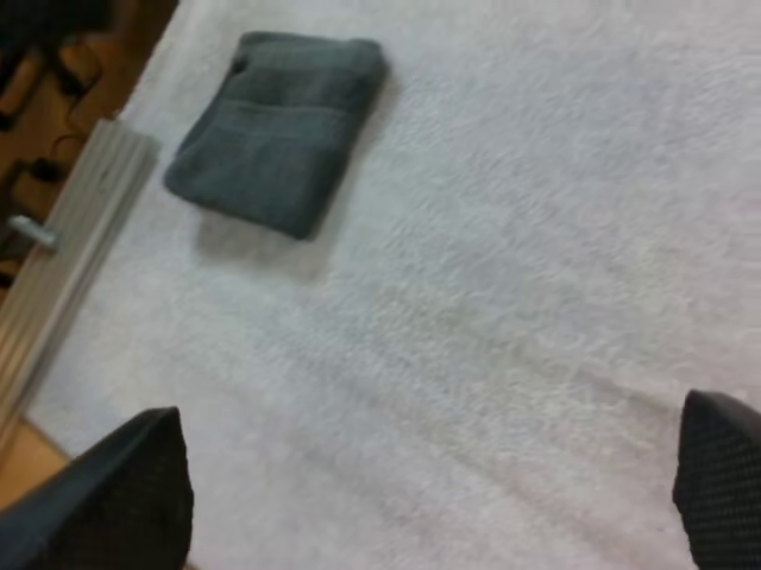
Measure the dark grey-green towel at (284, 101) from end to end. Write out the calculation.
Actual span ≈ 14.6 cm
Edges: (236, 216), (312, 37)
Span in pixels = sqrt((312 - 236)^2 + (216 - 37)^2) = 194 px
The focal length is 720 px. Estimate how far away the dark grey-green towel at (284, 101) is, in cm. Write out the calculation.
Distance from the camera = focal length * actual span / span in pixels = 720 * 14.6 / 194 = 54.2 cm
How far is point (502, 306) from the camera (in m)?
0.417
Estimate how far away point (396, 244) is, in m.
0.467
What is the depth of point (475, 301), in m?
0.427
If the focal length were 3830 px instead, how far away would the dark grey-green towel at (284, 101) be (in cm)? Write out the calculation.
Distance from the camera = focal length * actual span / span in pixels = 3830 * 14.6 / 194 = 288.2 cm
